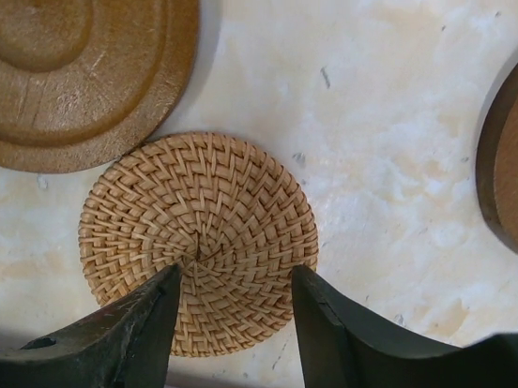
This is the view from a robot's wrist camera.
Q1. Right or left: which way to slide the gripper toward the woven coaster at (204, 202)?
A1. Left.

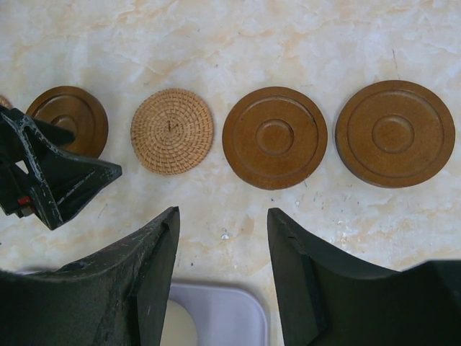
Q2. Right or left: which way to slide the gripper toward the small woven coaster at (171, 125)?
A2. Left.

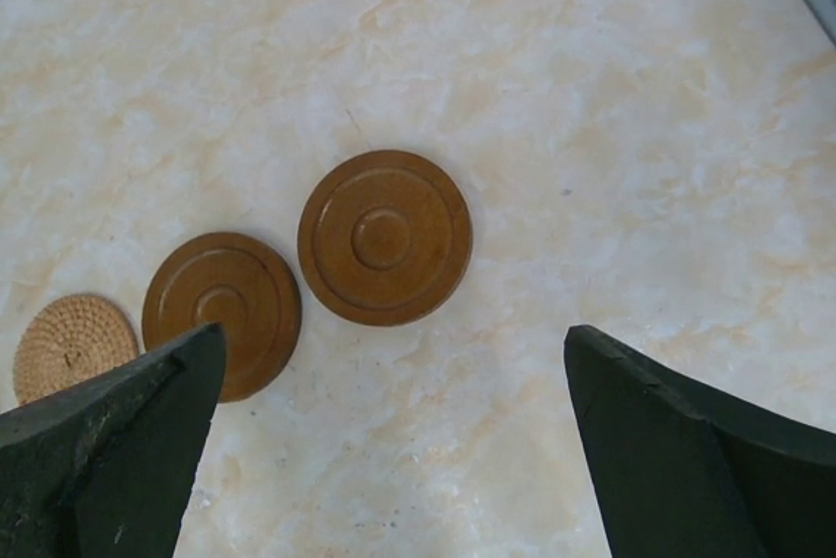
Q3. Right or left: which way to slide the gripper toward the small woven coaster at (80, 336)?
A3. Left.

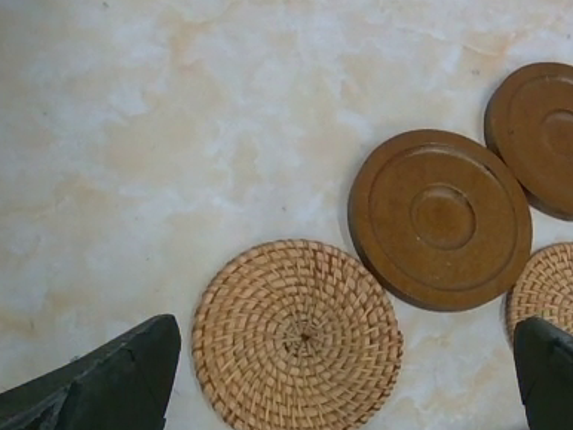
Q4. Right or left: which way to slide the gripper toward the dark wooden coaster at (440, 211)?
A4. Right.

